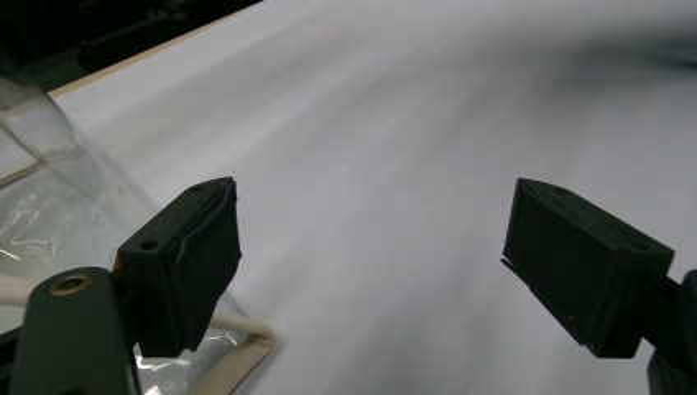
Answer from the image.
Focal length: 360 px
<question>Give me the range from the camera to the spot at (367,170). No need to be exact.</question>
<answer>21 cm</answer>
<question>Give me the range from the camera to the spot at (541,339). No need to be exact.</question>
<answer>13 cm</answer>
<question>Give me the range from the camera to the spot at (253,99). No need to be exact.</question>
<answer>30 cm</answer>
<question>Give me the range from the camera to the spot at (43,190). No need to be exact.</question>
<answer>24 cm</answer>
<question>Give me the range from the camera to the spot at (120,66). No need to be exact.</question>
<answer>39 cm</answer>
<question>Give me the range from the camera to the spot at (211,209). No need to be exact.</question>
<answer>9 cm</answer>
